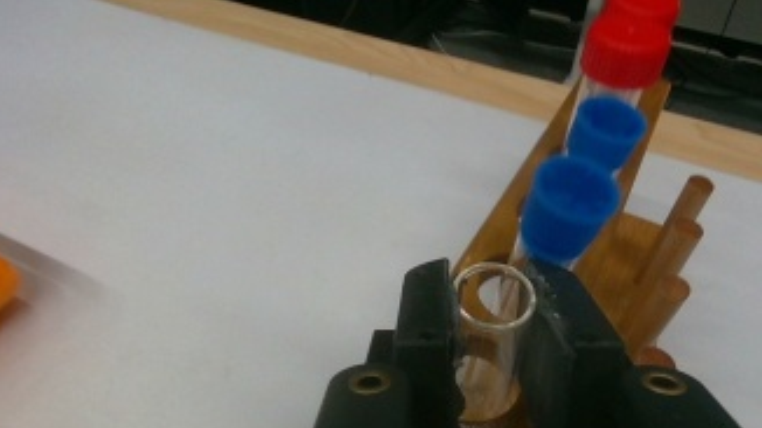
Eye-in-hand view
If one sentence says the blue cap at (573, 202) is not left of centre and another says the blue cap at (573, 202) is not right of centre, which sentence is wrong, the first or the second?
Answer:
The second
Does dragging the wooden test tube rack at (627, 270) leftward take it away from the middle of the image?
Answer:
No
If the red cap at (627, 43) and the blue cap at (573, 202) swapped places, would the red cap at (627, 43) end up farther from the camera than it is now?
Answer:
No
